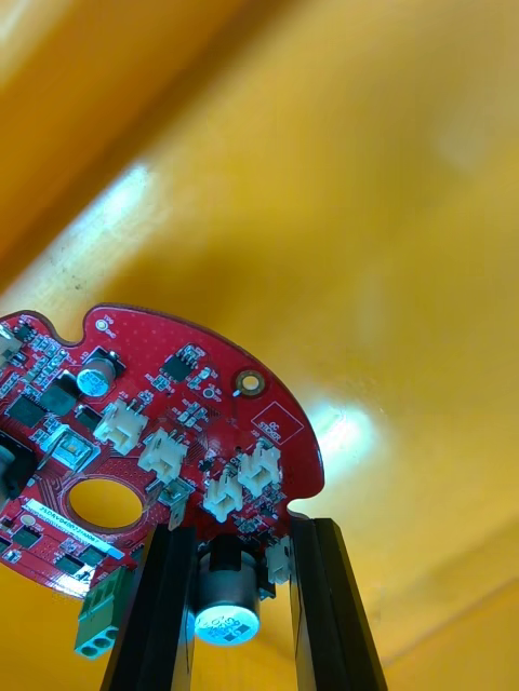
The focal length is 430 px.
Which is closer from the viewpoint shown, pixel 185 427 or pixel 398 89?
pixel 185 427

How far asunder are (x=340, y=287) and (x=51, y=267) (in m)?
0.09

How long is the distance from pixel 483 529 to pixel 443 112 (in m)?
0.18

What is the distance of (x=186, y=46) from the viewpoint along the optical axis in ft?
0.37

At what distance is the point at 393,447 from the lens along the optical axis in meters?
0.17

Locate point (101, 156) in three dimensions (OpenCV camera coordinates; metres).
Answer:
(-0.043, -0.052, 0.122)

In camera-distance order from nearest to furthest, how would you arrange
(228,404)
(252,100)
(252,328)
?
(228,404), (252,100), (252,328)

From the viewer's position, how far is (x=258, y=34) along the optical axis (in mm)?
113

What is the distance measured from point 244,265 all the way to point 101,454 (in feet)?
0.23

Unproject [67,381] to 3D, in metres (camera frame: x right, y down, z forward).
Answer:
(-0.040, 0.010, 0.093)

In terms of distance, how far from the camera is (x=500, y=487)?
18.6 cm

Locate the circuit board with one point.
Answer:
(162, 432)

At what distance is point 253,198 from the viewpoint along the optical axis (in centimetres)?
12.9

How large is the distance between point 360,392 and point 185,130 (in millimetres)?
108

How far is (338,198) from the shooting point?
0.432 feet

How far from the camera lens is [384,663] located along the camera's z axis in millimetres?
229

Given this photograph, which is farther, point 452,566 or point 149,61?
point 452,566

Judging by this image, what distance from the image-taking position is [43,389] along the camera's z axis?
0.308 ft
